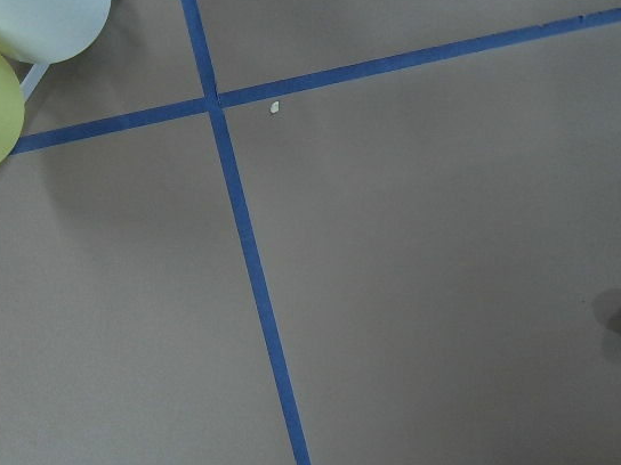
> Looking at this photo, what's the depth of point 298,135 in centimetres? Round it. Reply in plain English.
Its depth is about 36 cm.
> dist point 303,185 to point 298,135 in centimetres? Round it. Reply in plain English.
I'd say 3 cm.
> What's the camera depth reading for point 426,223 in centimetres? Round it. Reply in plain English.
Depth: 37 cm.
